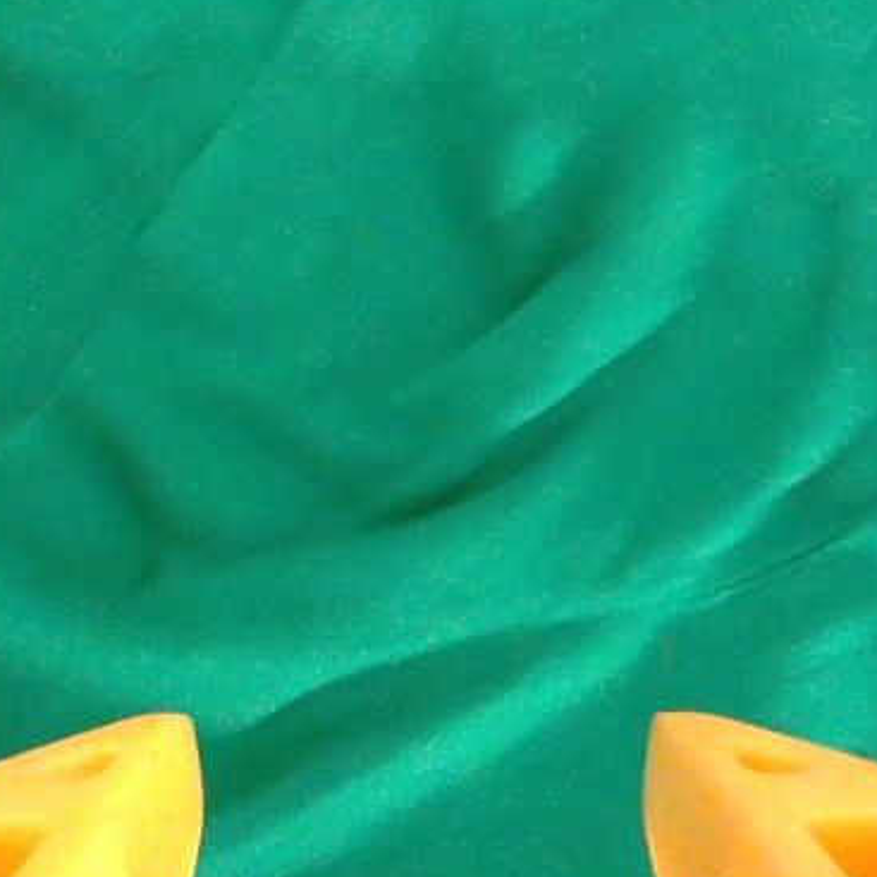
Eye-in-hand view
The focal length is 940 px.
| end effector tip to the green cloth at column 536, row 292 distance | 12.5 cm |
